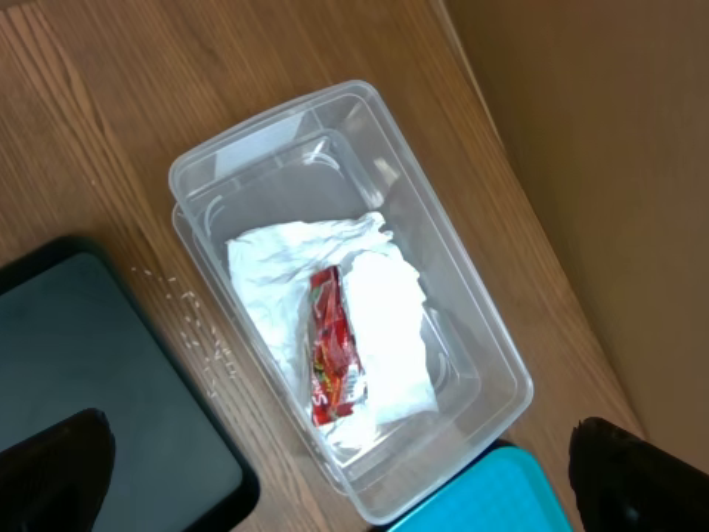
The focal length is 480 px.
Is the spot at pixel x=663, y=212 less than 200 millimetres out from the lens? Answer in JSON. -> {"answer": false}
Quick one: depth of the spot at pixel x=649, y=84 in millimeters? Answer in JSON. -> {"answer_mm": 407}
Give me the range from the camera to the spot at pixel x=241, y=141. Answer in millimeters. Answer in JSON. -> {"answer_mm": 370}
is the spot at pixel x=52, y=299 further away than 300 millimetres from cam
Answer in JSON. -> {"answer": true}
